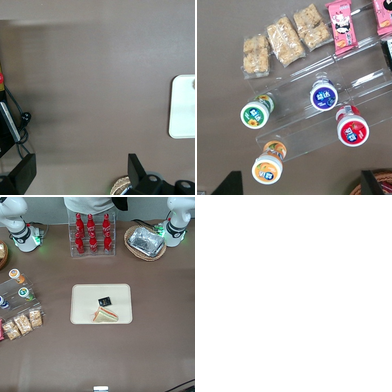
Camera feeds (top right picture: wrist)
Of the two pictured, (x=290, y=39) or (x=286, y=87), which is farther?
(x=286, y=87)

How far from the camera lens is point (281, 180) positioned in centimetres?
65.1

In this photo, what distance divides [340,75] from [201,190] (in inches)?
23.13

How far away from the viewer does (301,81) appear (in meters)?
0.56

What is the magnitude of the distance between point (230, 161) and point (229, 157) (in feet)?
0.04

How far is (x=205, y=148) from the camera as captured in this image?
655 millimetres

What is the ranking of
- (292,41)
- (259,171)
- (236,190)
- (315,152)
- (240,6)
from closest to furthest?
1. (236,190)
2. (259,171)
3. (292,41)
4. (240,6)
5. (315,152)

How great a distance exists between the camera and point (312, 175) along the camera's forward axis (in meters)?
0.63

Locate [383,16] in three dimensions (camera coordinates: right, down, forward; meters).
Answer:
(0.199, -0.182, 0.436)

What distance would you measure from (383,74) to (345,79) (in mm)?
106

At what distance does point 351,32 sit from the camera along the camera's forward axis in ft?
1.49

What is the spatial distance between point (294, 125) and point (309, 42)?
24.7 centimetres

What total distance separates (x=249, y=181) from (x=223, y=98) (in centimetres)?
28.4

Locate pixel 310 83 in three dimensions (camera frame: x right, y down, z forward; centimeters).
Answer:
(4.4, -4.0, 56.2)

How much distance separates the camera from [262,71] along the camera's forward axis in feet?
1.68

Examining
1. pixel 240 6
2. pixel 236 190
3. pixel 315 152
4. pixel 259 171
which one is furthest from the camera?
pixel 315 152

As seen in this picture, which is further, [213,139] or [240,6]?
[213,139]

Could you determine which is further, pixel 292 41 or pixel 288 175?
pixel 288 175

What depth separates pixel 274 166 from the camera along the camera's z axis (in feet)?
1.23

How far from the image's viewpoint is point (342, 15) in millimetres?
447

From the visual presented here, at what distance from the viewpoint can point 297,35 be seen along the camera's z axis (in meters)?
0.50

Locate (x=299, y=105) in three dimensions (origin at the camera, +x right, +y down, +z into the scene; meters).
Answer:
(0.014, 0.022, 0.583)

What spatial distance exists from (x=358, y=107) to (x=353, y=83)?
7.0 cm
